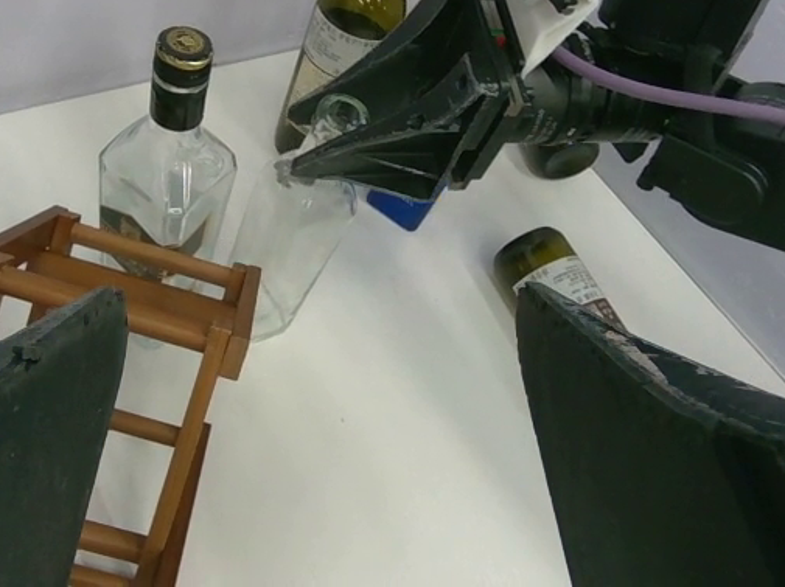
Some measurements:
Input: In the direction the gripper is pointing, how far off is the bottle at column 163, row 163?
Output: Close to 18.3 centimeters.
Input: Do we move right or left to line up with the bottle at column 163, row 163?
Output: Easy: left.
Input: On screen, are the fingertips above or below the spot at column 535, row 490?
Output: The fingertips appear above the spot at column 535, row 490 in the camera image.
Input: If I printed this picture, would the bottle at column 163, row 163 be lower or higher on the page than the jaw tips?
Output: The bottle at column 163, row 163 is higher in the picture.
